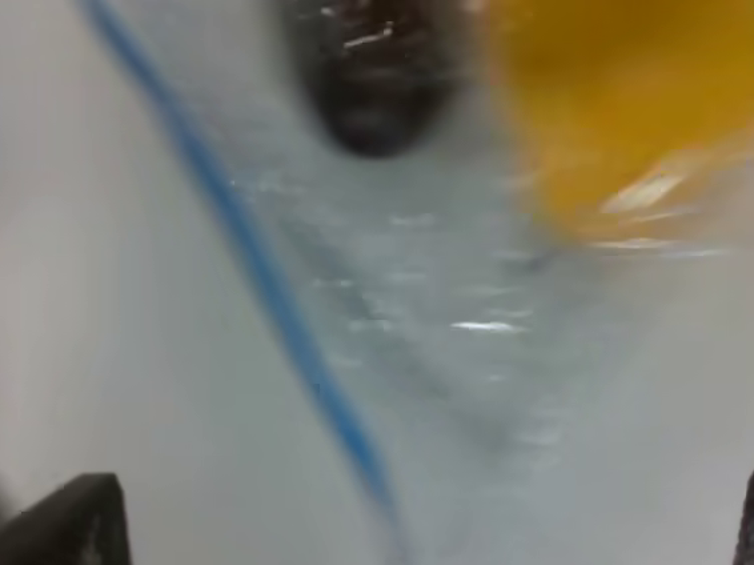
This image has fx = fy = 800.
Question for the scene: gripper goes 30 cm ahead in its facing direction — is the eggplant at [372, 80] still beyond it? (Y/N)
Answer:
N
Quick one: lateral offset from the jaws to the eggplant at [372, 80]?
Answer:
Roughly 1.5 cm to the left for the eggplant at [372, 80].
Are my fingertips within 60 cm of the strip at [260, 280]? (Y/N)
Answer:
Y
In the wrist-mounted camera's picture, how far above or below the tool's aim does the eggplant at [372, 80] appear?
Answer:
Nudge it 4.3 cm up.
